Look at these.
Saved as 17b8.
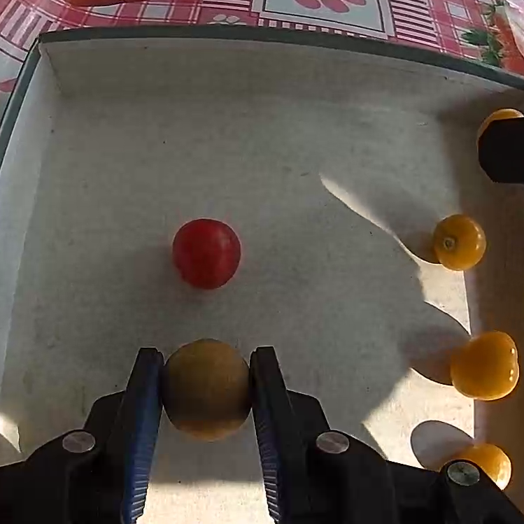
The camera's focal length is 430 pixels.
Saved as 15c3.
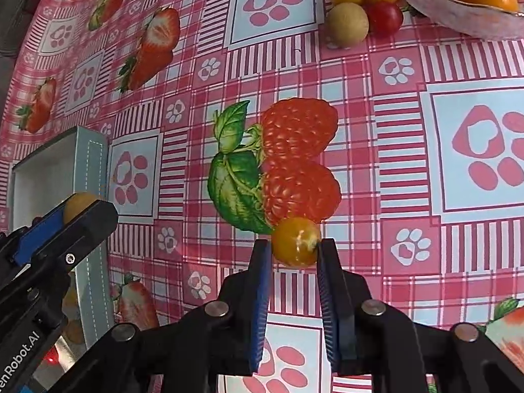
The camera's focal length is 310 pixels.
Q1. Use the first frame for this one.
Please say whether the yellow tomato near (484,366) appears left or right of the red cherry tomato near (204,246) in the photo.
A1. Right.

